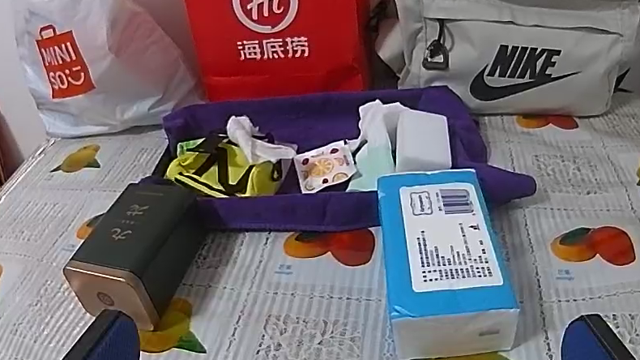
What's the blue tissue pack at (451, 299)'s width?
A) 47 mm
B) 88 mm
B
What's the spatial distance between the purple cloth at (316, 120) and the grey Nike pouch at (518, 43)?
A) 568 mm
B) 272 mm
B
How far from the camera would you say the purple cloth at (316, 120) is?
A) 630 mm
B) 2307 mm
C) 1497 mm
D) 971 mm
A
